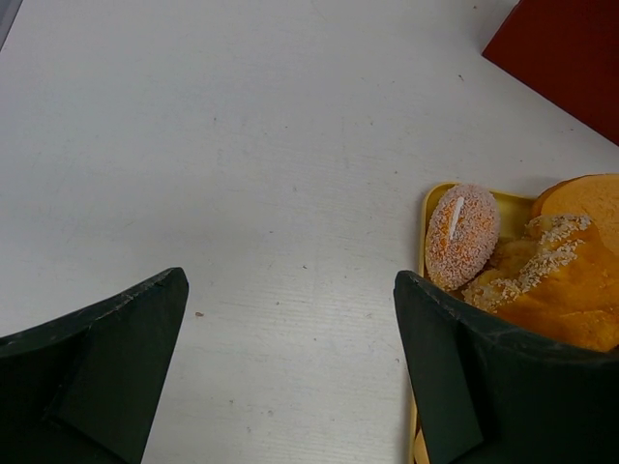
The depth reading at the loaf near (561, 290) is 278 millimetres.
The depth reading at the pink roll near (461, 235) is 344 millimetres.
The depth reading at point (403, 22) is 476 millimetres.
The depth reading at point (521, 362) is 64 millimetres.
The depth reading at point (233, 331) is 339 millimetres.
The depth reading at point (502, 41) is 449 millimetres.
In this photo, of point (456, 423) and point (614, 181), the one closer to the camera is point (456, 423).
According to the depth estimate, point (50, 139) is 368 millimetres from the camera.
